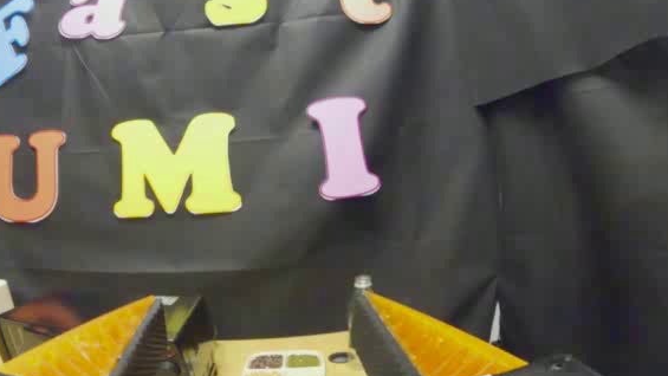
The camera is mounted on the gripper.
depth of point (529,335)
36.3 inches.

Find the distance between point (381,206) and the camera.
41.5 inches.

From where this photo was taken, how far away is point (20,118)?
32.9 inches.

